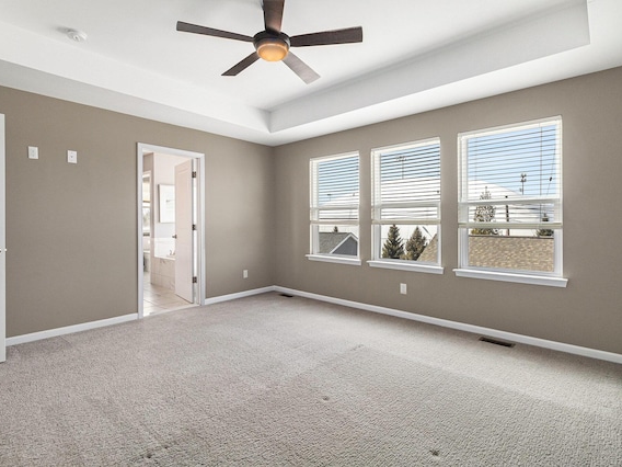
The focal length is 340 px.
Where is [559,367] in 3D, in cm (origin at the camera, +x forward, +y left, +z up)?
(289, -204, -111)

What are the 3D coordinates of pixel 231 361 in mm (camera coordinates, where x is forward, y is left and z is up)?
(2986, 697, -1116)

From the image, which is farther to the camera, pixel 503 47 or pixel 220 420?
pixel 503 47

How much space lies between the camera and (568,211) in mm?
3214

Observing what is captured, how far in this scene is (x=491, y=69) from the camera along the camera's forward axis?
119 inches

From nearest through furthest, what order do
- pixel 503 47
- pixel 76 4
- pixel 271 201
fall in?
pixel 76 4 → pixel 503 47 → pixel 271 201

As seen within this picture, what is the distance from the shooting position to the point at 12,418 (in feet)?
6.76

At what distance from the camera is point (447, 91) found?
345 centimetres

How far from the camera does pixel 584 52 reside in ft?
8.83

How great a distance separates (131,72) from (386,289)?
382 centimetres

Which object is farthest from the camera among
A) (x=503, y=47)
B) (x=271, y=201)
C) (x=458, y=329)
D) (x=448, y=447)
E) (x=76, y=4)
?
(x=271, y=201)

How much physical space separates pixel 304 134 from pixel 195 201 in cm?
188

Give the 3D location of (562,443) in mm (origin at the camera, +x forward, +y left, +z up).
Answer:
(1926, -1376, -1150)

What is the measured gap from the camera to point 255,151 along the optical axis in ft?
18.5

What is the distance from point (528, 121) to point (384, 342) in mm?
2568

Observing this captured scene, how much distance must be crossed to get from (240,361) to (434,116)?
337cm

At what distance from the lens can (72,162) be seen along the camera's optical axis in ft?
12.0

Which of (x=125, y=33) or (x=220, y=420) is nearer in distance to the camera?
(x=220, y=420)

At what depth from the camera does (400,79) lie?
11.8 ft

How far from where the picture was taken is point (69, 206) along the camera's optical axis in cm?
363

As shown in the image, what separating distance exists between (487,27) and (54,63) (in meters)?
3.76

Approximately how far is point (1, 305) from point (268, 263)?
11.7 ft

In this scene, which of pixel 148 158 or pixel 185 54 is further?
pixel 148 158
